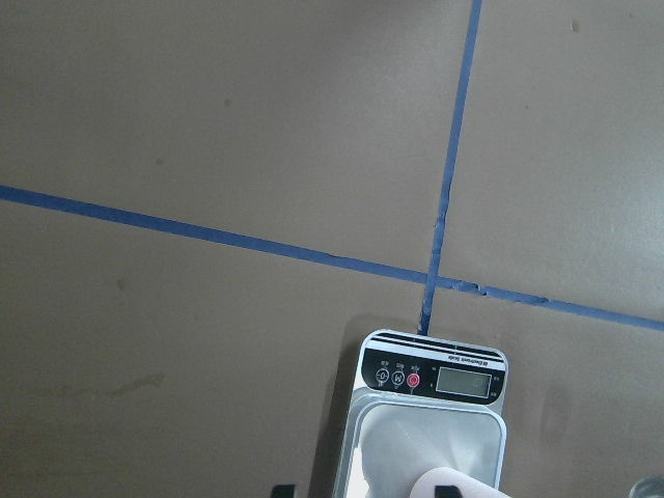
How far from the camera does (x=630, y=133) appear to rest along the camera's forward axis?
1.701 ft

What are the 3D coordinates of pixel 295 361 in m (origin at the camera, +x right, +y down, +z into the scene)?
(-0.031, 0.092, 0.407)

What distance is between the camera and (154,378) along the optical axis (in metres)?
0.37

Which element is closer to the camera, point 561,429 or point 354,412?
point 354,412

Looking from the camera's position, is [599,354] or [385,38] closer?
[385,38]

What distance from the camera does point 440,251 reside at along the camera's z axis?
449 mm

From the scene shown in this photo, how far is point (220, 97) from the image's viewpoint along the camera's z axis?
1.274 ft

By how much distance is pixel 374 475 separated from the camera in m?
0.39

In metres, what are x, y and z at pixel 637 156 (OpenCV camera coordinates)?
(0.331, -0.104, 0.522)

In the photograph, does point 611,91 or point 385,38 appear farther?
point 611,91

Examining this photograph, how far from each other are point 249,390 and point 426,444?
0.16m

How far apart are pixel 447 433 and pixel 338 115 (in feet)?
0.95

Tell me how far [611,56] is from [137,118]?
480 millimetres

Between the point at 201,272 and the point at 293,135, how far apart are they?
136mm

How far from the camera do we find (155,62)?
1.224ft

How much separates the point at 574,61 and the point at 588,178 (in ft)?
0.40

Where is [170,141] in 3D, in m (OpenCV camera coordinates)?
(-0.126, -0.086, 0.377)

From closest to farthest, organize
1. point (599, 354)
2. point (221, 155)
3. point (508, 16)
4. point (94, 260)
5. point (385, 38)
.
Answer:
1. point (94, 260)
2. point (221, 155)
3. point (385, 38)
4. point (508, 16)
5. point (599, 354)

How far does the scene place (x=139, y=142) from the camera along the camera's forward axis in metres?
0.37

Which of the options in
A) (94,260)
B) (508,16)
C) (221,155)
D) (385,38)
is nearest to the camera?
(94,260)

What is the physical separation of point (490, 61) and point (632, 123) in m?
0.19

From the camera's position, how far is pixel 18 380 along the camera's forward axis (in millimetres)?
345

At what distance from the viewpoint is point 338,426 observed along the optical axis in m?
0.42
